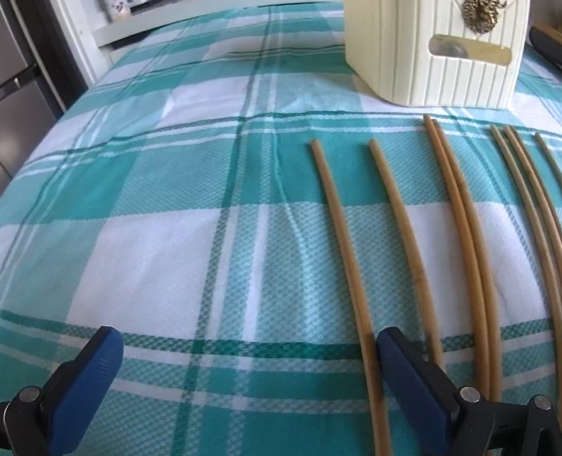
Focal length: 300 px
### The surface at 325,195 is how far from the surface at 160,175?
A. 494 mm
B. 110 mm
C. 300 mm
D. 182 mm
B

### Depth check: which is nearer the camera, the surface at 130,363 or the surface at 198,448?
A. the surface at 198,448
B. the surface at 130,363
A

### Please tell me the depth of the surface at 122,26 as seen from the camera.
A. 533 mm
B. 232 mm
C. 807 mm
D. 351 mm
A

